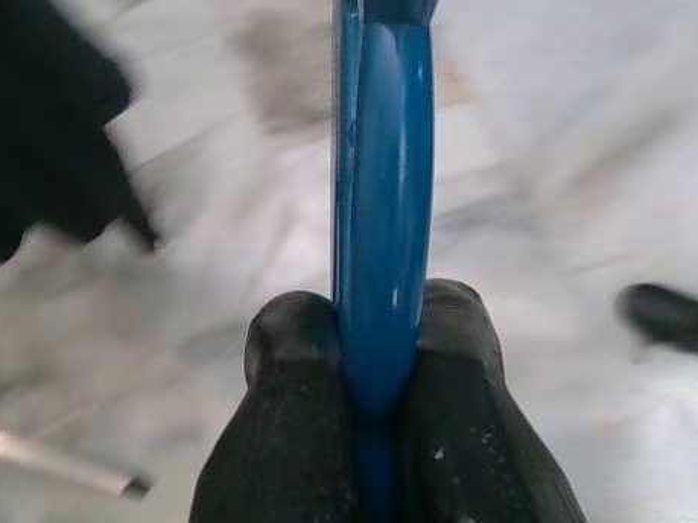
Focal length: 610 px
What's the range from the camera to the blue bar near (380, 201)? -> 0.071 m from the camera.
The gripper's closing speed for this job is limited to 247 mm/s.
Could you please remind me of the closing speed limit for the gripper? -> 247 mm/s
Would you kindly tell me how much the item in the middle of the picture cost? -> Can't tell from the photo
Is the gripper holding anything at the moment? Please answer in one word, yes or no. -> Yes
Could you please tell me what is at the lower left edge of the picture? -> A light-coloured rod with a dark tip
